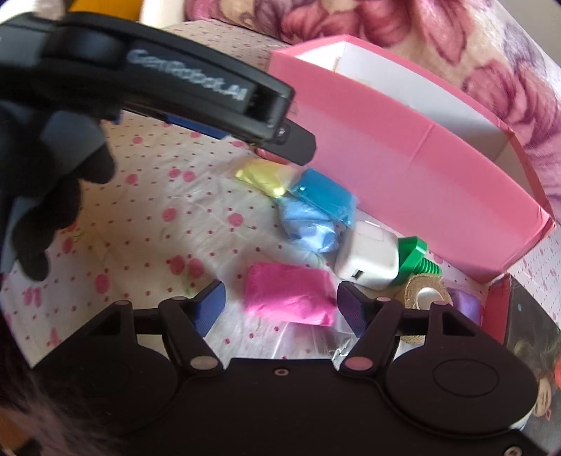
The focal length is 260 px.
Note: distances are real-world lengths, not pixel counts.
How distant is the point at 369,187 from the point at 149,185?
18.4cm

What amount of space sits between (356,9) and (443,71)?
0.718ft

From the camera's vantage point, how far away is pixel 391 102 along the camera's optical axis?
149mm

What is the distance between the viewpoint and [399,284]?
18.3 centimetres

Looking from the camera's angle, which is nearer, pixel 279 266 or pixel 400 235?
pixel 279 266

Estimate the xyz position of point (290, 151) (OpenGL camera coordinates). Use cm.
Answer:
(0.4, 3.7, -12.4)

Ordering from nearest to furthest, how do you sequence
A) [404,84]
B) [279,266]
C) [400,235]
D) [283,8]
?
1. [279,266]
2. [400,235]
3. [404,84]
4. [283,8]

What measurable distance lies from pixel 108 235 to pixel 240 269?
0.332 ft

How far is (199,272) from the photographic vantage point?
16.2 centimetres

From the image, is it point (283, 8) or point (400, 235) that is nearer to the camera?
point (400, 235)

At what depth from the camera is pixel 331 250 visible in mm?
191

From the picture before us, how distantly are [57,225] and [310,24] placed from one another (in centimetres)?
59.3

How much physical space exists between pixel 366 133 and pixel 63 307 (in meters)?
0.244

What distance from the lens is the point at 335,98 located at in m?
0.168

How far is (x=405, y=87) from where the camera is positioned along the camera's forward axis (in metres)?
0.286

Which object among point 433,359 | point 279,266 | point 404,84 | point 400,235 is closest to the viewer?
point 433,359

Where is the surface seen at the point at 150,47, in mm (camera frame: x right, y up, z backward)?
(-33, 45, -47)

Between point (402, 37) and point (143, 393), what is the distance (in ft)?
1.850

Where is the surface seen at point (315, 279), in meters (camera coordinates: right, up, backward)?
(0.021, -0.033, -0.162)

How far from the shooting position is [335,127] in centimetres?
18.5

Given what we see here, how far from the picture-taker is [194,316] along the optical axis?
95 mm

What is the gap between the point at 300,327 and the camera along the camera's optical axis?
0.152 m
